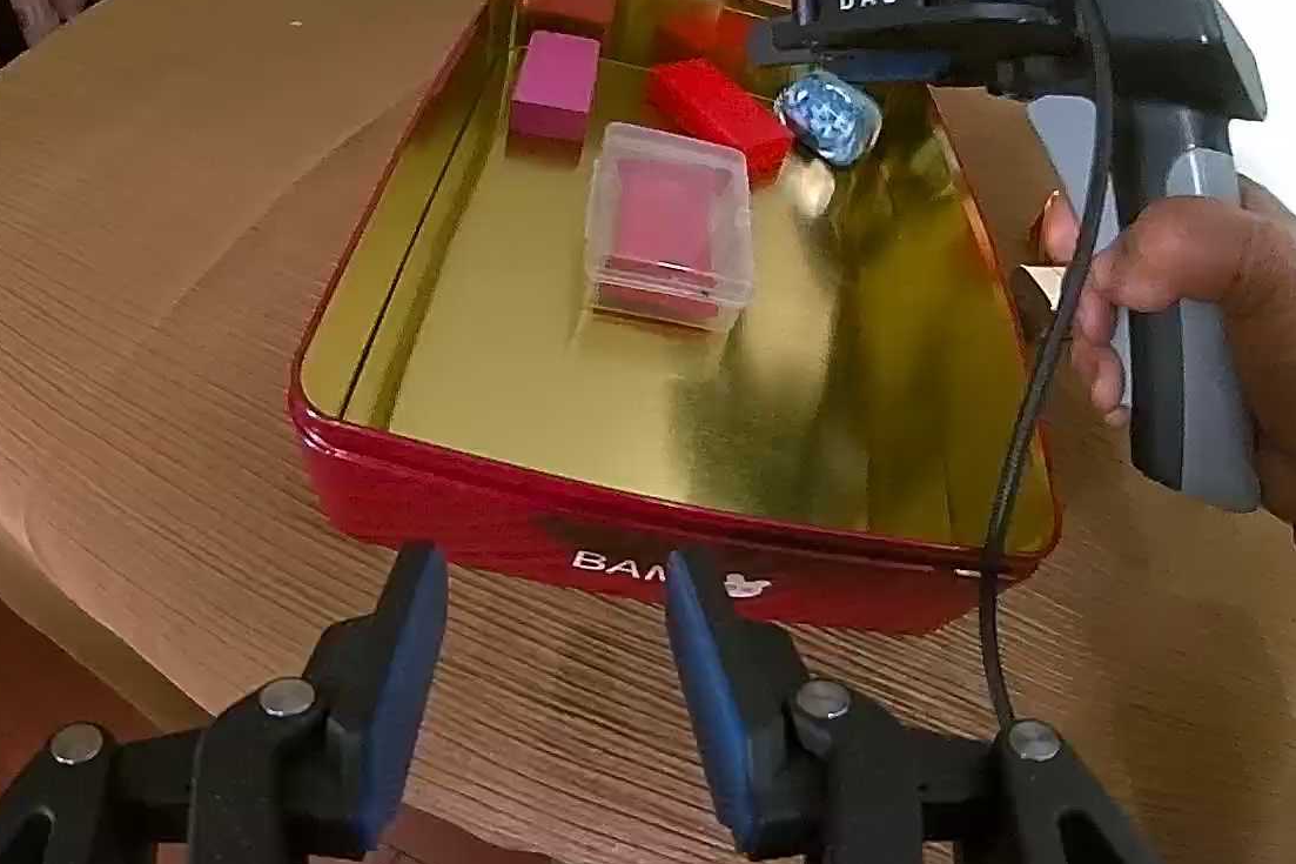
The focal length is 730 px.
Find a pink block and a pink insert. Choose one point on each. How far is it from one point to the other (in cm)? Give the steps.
Pink block: pixel (557, 85), depth ≈ 26.4 cm
Pink insert: pixel (669, 226), depth ≈ 22.5 cm
Difference across the image ≈ 7.2 cm
Depth difference = 26.4 - 22.5 = 3.9 cm
Total distance = sqrt(difference across the image^2 + depth difference^2) = sqrt(7.2^2 + 3.9^2) = 8.2 cm
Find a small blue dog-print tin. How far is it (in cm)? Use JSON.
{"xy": [827, 120], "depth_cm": 27.3}
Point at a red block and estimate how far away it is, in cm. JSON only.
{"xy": [719, 114], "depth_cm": 27.0}
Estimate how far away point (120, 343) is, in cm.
20.0
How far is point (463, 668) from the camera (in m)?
0.156
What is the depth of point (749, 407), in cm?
20.9
